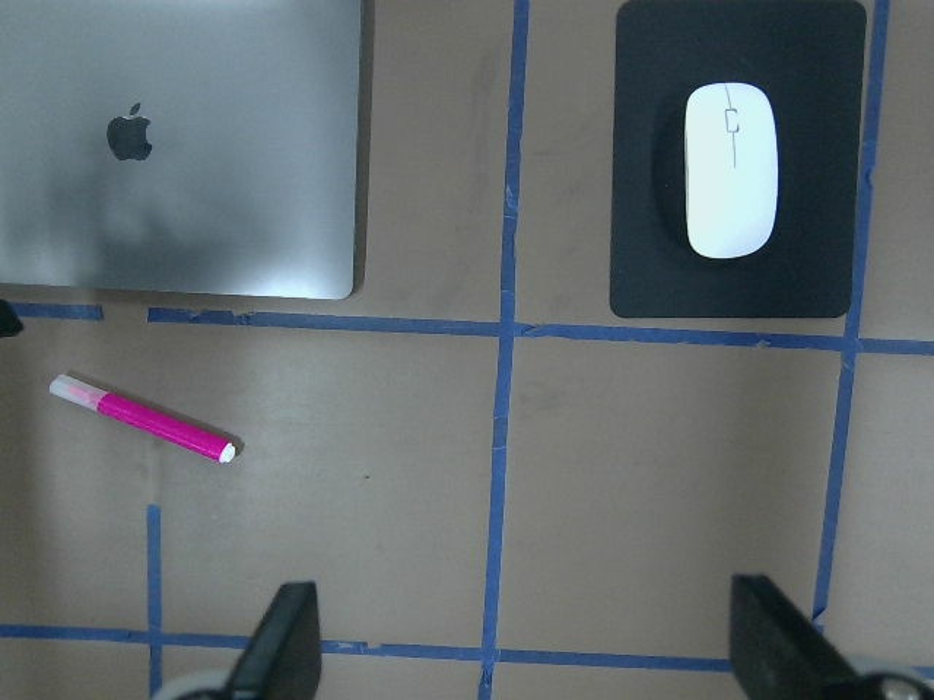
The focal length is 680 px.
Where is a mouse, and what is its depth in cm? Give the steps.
Position in the image: (731, 169)
Endpoints: (731, 83), (731, 258)
Size in the image = 258 - 83 = 175 px
Real size ≈ 11.2 cm
Depth = focal length * real size / size in the image = 680 * 11.2 / 175 = 43.5 cm
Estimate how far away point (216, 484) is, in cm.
48.6
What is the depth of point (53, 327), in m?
0.47
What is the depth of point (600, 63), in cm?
45.1
